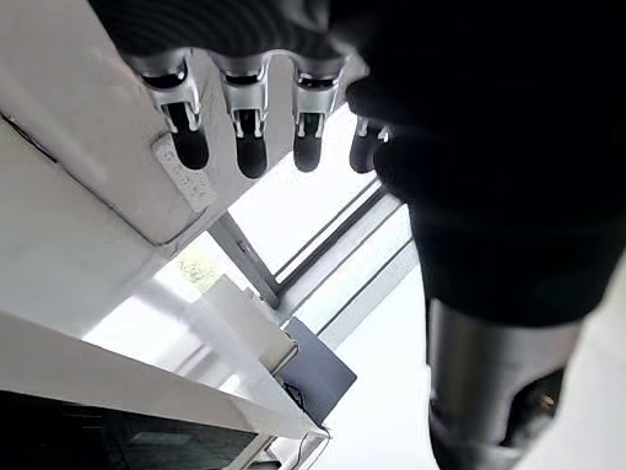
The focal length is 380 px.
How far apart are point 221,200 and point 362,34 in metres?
1.008

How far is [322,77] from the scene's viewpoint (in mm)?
128

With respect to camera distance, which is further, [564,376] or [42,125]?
[42,125]

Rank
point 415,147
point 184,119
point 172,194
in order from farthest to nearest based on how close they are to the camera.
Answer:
point 172,194
point 184,119
point 415,147

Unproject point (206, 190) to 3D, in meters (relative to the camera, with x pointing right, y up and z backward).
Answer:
(-0.267, 0.111, -0.952)

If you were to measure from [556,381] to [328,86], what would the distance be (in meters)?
0.112

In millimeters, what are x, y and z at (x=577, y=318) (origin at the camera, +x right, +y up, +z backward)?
(43, -14, -63)

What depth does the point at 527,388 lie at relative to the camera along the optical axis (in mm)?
73

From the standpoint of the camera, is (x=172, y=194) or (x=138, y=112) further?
(x=172, y=194)

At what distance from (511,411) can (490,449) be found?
0.014 meters

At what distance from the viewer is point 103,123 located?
0.706 metres

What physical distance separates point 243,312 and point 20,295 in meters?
0.848

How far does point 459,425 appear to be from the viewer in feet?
0.271

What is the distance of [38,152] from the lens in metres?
0.609

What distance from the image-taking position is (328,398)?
1.336 meters

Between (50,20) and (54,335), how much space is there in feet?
1.924

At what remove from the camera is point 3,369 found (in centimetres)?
18.7

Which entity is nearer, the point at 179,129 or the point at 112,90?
the point at 179,129

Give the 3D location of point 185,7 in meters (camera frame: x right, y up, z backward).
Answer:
(-0.023, 0.041, -0.069)

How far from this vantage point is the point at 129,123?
74.1cm

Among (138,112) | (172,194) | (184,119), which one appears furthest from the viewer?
(172,194)

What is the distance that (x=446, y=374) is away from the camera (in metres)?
0.077

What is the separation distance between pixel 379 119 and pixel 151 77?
8.3 cm
